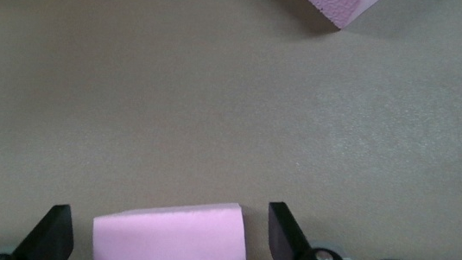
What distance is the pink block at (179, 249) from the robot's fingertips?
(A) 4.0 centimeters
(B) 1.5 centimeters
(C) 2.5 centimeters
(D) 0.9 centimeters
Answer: (A) 4.0 centimeters
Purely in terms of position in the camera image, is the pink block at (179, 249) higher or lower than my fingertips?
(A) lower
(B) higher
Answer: (A) lower
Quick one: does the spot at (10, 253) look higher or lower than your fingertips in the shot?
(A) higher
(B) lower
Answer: (B) lower
